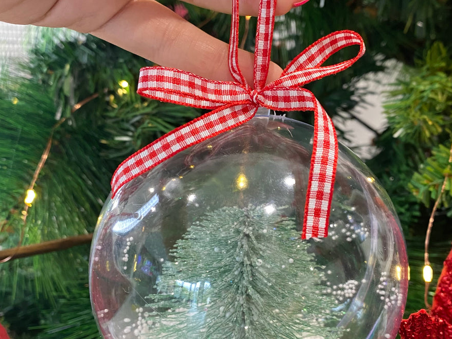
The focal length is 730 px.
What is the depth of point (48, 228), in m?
0.316
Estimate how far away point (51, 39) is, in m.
0.329
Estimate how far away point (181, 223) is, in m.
0.228
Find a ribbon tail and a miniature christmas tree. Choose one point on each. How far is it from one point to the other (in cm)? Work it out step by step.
Ribbon tail: pixel (181, 140), depth ~ 23.3 cm
Miniature christmas tree: pixel (243, 318), depth ~ 22.6 cm
Offset across the image ~ 5.9 cm
Depth offset = 23.3 - 22.6 = 0.7 cm
Distance = sqrt(offset across the image**2 + depth offset**2) = sqrt(5.9**2 + 0.7**2) = 5.9 cm
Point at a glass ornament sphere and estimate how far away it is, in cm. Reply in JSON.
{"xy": [247, 282], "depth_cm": 22.3}
